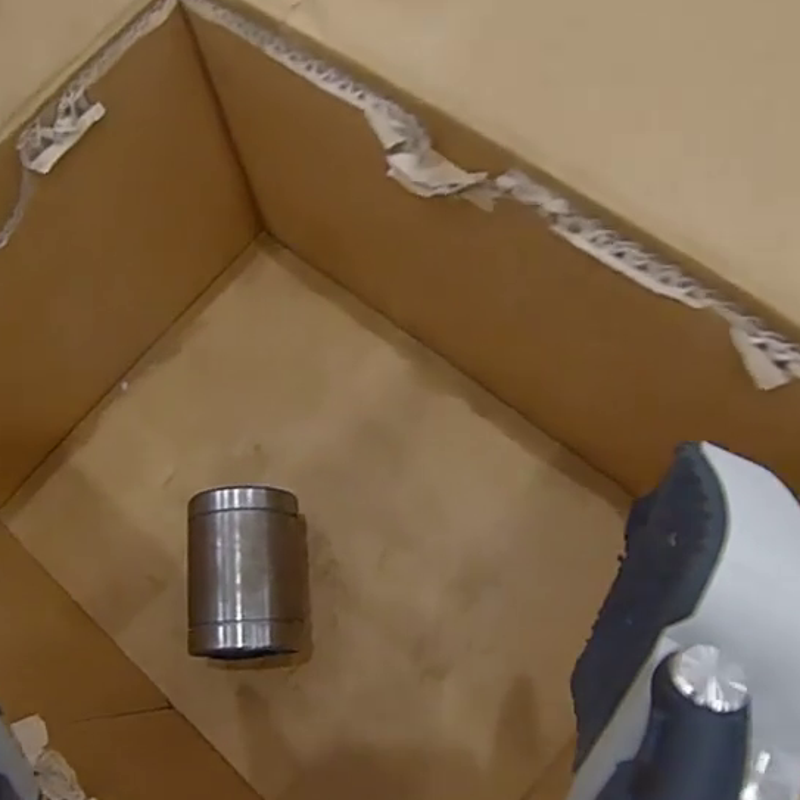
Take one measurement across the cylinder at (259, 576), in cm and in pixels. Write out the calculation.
Actual span ≈ 5.3 cm
Edge pixels: (185, 578), (309, 575)
Span in the image = √((309 − 185)² + (578 − 575)²) = 124 px
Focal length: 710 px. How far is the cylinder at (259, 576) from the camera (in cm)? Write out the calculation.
Distance from the camera = focal length × actual span ÷ span in the image = 710 × 5.3 ÷ 124 = 30.3 cm
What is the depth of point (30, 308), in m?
0.302
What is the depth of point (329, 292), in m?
0.381
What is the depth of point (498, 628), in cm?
31.8
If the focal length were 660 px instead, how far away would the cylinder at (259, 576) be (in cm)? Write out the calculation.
Distance from the camera = focal length × actual span ÷ span in the image = 660 × 5.3 ÷ 124 = 28.2 cm
